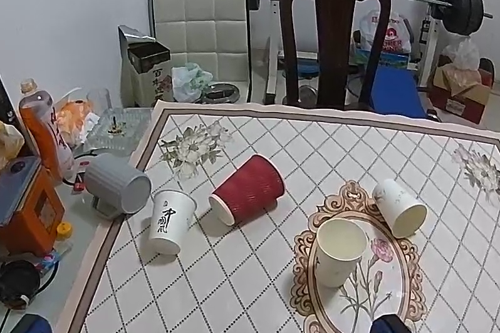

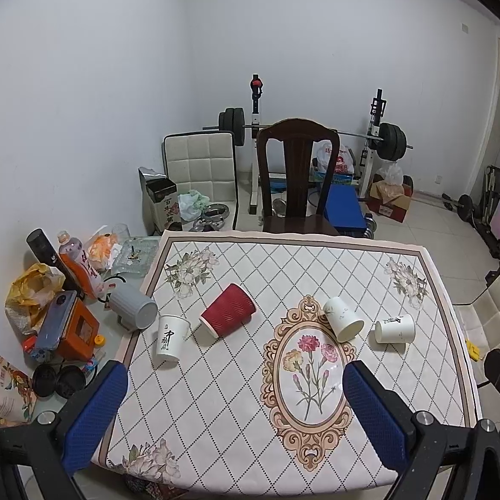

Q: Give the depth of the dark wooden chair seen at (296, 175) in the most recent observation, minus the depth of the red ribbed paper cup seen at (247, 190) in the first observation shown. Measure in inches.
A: 24.8 inches.
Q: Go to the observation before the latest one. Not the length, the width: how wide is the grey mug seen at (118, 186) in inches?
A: 5.2 inches.
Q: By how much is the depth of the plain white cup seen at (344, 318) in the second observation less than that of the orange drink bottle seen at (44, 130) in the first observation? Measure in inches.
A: 6.2 inches.
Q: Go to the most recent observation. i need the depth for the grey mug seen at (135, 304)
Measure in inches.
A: 23.4 inches.
